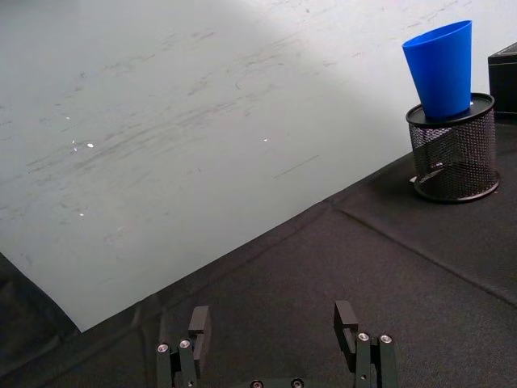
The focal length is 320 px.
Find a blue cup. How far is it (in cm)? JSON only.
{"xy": [439, 56], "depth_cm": 30.4}
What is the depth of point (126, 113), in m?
0.60
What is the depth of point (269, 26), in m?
0.63
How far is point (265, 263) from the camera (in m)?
0.39
